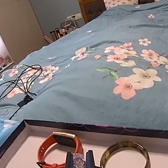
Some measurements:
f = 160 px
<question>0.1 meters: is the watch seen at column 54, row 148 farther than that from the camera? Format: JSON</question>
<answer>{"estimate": true}</answer>
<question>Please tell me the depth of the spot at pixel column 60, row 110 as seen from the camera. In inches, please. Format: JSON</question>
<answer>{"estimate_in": 17.9}</answer>
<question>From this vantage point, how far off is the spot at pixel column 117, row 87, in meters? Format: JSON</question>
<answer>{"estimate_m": 0.432}</answer>
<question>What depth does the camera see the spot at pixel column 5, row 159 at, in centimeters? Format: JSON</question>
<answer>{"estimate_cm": 23.3}</answer>
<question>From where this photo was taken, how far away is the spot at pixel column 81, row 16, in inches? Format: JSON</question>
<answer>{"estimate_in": 91.9}</answer>
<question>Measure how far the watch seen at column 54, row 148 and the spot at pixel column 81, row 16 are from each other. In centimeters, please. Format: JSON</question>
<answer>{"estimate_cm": 238.7}</answer>
